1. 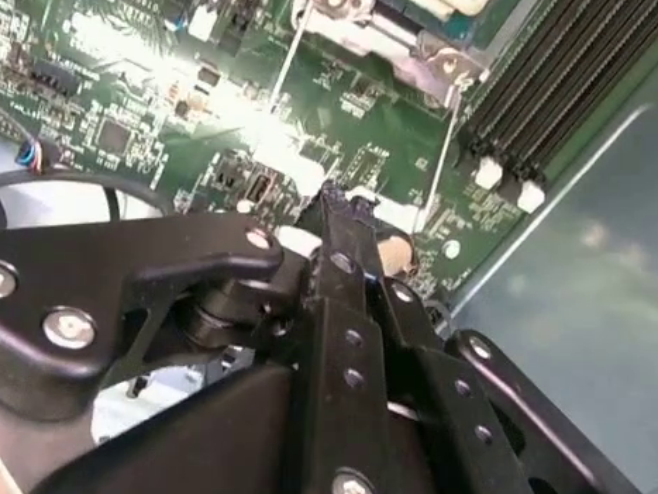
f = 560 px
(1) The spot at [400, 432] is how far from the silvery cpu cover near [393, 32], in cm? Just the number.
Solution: 14.6
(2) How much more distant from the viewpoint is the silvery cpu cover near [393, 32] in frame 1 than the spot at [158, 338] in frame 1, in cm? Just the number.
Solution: 8.9
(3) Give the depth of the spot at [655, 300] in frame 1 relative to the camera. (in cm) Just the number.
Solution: 22.7
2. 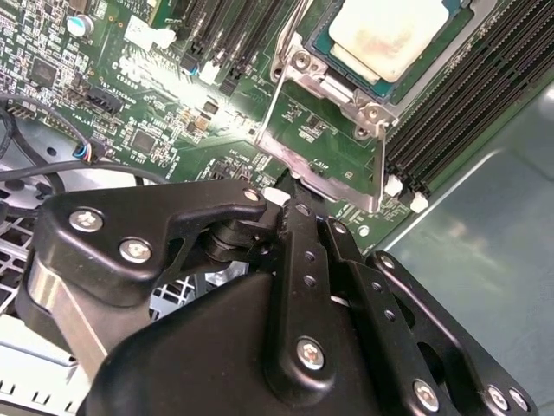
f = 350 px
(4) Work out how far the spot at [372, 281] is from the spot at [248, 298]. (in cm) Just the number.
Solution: 3.9
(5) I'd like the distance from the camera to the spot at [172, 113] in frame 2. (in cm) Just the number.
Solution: 18.7
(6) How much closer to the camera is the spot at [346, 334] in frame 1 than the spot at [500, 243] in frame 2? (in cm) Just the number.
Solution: 8.3
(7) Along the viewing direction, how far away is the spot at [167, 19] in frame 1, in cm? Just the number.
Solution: 17.9
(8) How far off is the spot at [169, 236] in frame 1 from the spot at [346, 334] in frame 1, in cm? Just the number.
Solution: 3.6
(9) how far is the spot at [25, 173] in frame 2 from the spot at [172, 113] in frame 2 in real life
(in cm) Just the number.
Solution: 8.7
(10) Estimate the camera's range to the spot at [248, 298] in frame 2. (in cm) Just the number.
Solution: 7.6
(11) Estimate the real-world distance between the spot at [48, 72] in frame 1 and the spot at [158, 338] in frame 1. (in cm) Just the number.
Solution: 14.0
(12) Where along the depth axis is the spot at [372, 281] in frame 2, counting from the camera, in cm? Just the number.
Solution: 9.6
